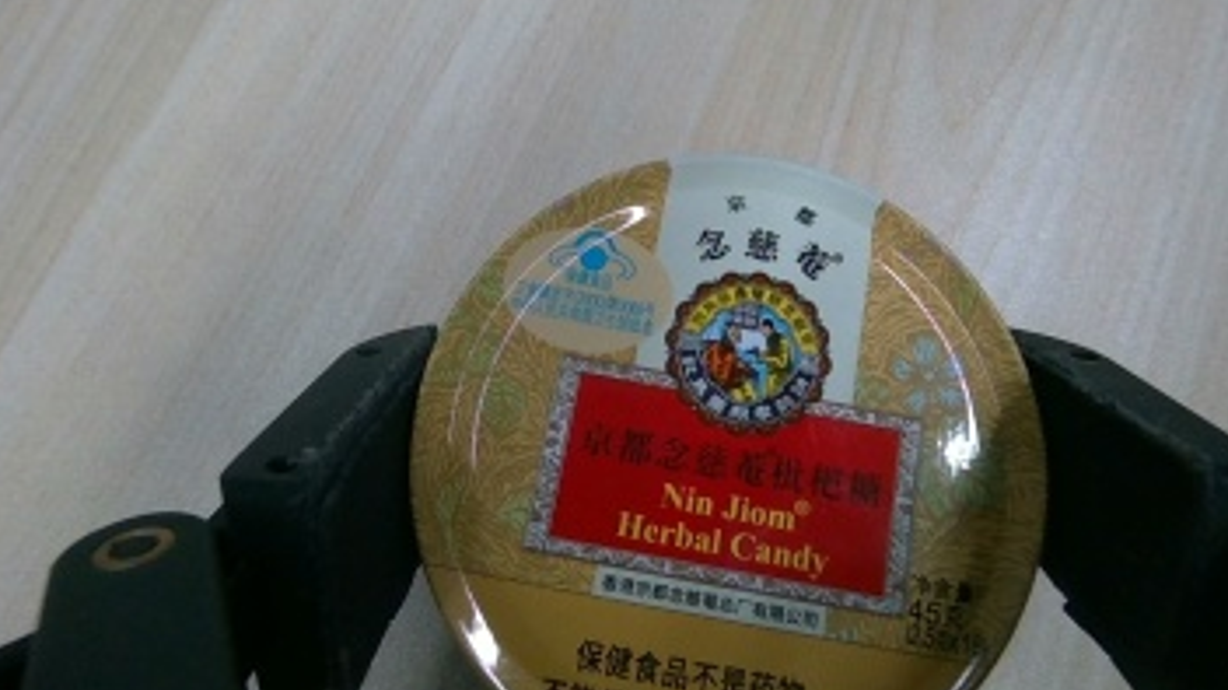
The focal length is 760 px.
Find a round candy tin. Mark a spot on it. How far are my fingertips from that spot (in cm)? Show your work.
Where the fingertips would meet: at (712, 376), depth: about 11.4 cm
Round candy tin: at (725, 457), depth: about 7.7 cm
Ahead = object depth - fingertip depth = 7.7 - 11.4 = -3.7 cm
Right of the fingertips: about -0.2 cm
Down from the fingertips: about 0.6 cm
Straight-line distance = sqrt(ahead^2 + right^2 + down^2) = sqrt((-3.7)^2 + (-0.2)^2 + 0.6^2) = 3.8 cm
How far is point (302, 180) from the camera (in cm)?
11.9
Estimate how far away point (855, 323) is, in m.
0.079
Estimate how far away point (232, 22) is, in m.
0.124
